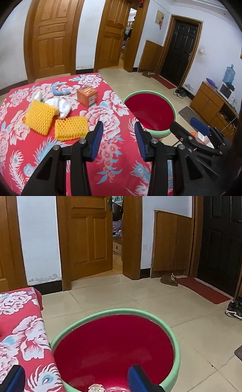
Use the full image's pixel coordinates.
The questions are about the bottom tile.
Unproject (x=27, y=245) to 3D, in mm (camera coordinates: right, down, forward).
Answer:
(-810, -468, 1443)

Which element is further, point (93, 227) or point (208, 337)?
point (93, 227)

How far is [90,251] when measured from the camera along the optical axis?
84.72 inches

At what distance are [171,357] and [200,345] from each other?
100.8cm

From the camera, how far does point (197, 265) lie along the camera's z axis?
2.554 m

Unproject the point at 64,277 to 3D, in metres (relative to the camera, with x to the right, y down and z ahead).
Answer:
(-0.556, -0.175, 1.758)

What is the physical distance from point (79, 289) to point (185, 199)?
1910 mm

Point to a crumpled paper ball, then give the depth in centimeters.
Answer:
(96,391), 42.4 centimeters

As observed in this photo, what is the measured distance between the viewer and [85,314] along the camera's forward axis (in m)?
1.413

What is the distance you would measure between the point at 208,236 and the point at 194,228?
22.8 cm

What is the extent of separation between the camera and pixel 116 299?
1699 millimetres

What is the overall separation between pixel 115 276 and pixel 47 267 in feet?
2.998

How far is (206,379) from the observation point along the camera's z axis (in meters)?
0.875

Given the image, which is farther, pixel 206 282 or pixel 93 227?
pixel 206 282

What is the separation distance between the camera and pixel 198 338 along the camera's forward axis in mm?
1232

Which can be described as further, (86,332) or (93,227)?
(93,227)

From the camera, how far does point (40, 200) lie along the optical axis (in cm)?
135.4

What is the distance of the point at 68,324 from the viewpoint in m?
1.259
